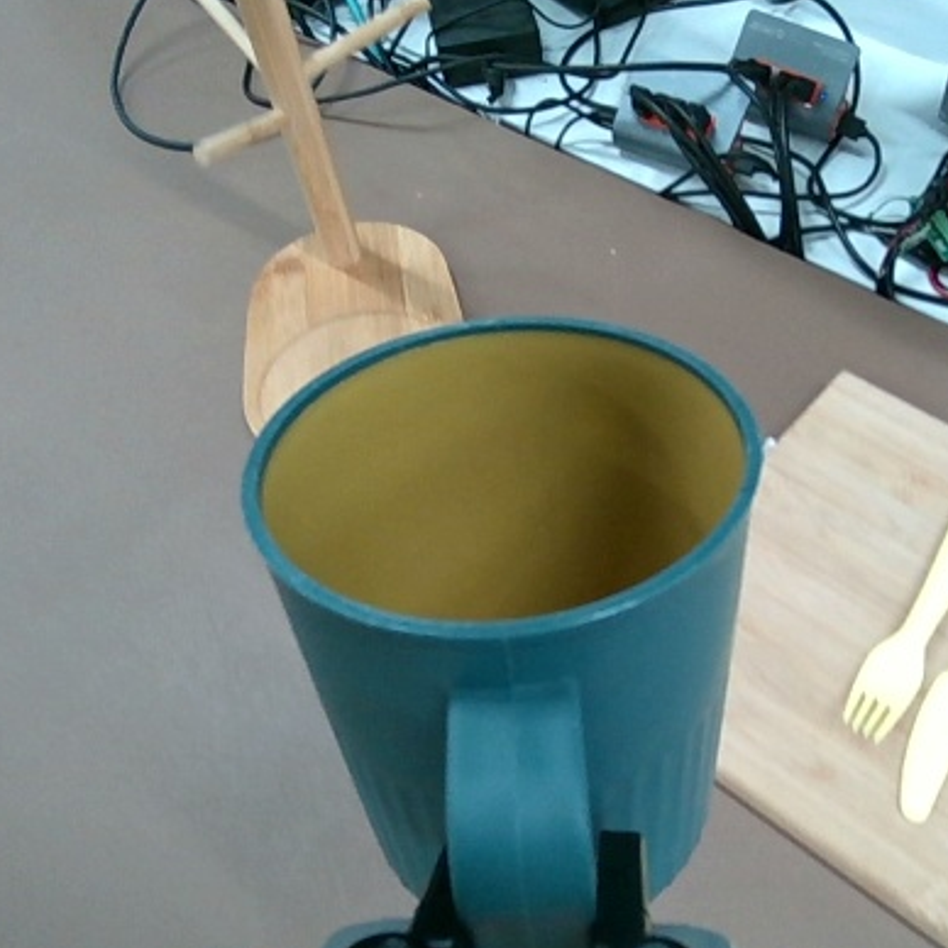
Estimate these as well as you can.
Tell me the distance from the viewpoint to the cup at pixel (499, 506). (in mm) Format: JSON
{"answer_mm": 192}
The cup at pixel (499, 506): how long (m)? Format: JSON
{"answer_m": 0.110}
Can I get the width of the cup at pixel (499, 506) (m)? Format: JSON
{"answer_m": 0.066}
